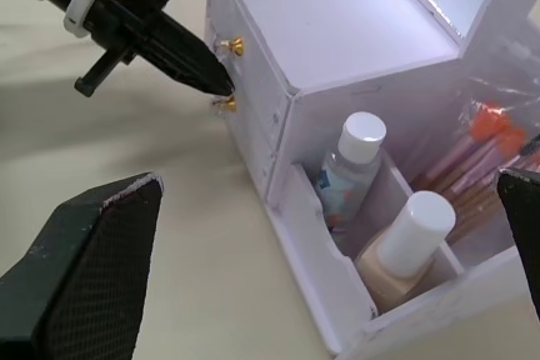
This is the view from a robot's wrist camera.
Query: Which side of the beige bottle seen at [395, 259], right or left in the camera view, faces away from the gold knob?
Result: right
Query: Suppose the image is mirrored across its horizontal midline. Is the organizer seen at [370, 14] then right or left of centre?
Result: right
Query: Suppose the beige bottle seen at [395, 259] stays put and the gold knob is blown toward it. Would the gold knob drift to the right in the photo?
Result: yes
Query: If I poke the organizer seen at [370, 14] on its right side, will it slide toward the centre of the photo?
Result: yes
